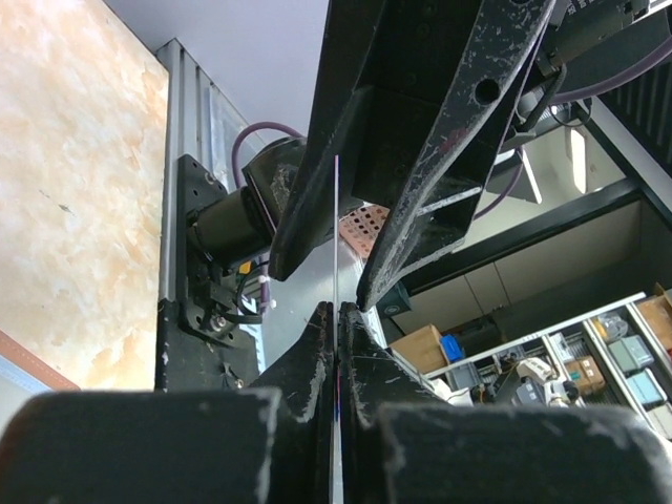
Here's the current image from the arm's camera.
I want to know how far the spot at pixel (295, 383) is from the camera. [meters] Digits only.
0.081
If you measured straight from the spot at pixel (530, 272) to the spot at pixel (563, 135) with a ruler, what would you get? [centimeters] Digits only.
160.4
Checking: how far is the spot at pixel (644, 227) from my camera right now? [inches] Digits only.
159.1
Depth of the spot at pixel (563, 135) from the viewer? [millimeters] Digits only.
4806
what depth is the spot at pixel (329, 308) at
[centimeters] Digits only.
13.6
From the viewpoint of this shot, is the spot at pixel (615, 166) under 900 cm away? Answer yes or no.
yes
